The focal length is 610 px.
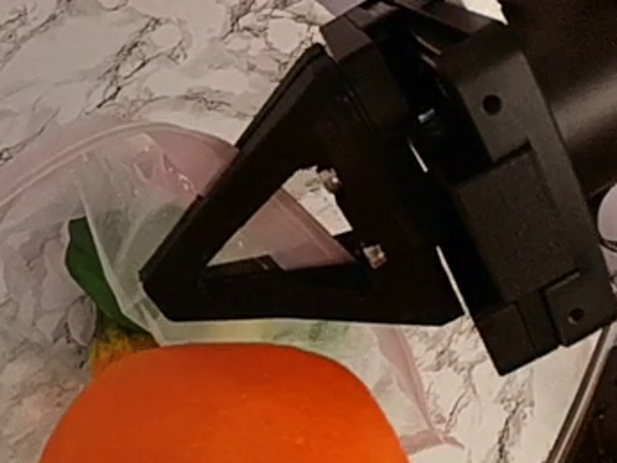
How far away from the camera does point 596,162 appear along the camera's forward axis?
0.388 ft

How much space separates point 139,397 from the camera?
0.085 metres

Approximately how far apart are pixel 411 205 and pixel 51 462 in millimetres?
82

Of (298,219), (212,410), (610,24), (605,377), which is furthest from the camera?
(605,377)

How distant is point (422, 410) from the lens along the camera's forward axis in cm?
43.9

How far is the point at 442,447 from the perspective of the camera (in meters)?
0.441

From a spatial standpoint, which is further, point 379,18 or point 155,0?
point 155,0

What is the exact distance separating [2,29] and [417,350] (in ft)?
1.457

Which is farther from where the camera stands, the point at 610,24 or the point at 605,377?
the point at 605,377

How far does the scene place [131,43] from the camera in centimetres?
50.6

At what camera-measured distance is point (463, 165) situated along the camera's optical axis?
0.322 feet

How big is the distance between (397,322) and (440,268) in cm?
2.0

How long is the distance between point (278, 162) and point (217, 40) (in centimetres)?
45.9

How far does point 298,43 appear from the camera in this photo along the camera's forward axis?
0.588m

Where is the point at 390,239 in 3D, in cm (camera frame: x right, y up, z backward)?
(1.7, -0.2, -12.9)

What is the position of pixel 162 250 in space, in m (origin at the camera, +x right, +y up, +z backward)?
(-0.038, -0.005, -0.153)

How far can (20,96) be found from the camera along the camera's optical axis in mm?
438

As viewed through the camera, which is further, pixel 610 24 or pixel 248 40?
pixel 248 40

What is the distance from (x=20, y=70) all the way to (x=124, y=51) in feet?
0.311

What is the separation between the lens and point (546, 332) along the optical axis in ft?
0.356

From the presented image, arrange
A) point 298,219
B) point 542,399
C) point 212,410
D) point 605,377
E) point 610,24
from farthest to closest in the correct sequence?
point 605,377
point 542,399
point 298,219
point 610,24
point 212,410

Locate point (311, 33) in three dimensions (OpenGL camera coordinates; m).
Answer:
(0.006, 0.204, -0.605)
